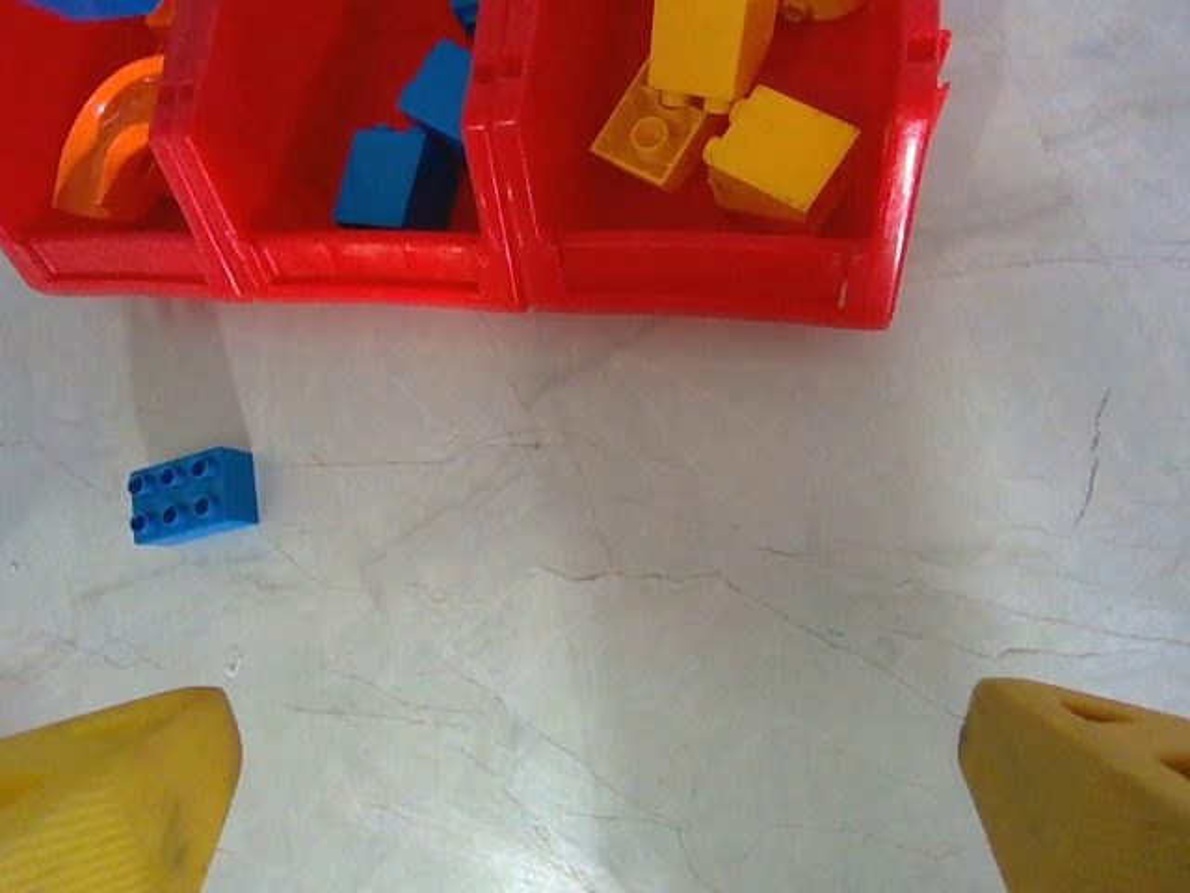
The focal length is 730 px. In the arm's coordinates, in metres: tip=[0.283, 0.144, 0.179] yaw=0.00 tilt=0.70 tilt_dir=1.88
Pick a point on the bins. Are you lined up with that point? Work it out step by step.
Bins: at (688, 281)
Going straight down, the gripper lands at: (717, 644)
Error right in the image ≈ 0.000 m
Error up in the image ≈ 0.115 m
Image right, in the arm's axes = (cos(yaw), sin(yaw)) = (cos(0.00), sin(0.00)) = (1.000, 0.000)
Image up, in the arm's axes = (-sin(yaw), cos(yaw)) = (0.000, 1.000)
Move = error right × image right + error up × image up = 0.000 × (1.000, 0.000) + 0.115 × (0.000, 1.000) = (0.000, 0.115) m
Goal = tip + move = (0.283, 0.144) + (0.000, 0.115) = (0.283, 0.259) m
Length of the move = √(0.000² + 0.115²) = 0.115 m
Lined up (within 0.02 m)? 0.115 ≥ 0.02, so no
